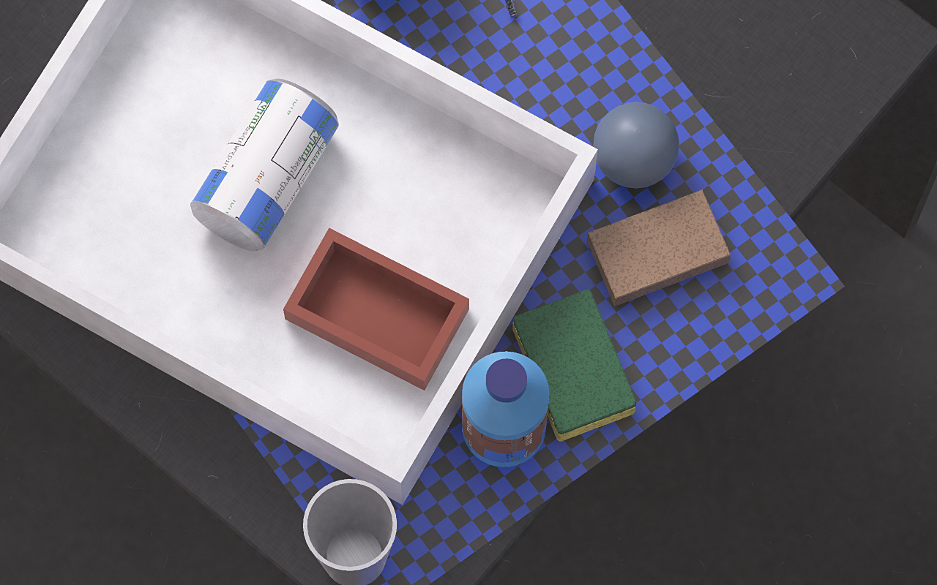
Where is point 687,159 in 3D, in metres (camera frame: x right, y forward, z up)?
(0.171, 2.739, 0.105)

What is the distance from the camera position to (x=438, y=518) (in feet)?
8.72

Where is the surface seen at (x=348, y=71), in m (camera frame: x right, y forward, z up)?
(-0.095, 2.756, 0.175)

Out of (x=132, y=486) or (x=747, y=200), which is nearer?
(x=747, y=200)

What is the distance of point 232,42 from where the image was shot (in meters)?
2.76

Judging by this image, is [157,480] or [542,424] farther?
[157,480]

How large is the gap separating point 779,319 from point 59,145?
578 millimetres

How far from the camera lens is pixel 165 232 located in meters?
2.72

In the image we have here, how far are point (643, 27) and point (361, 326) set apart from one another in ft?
1.09

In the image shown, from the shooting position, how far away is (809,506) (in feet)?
11.14

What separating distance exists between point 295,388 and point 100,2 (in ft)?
1.09

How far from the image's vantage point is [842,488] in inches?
133.82

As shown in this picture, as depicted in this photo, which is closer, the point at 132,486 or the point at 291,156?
the point at 291,156

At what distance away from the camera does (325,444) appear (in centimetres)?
261.0

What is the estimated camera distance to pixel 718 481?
3.40 metres

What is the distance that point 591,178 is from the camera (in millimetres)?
2714

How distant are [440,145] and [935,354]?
0.87 meters
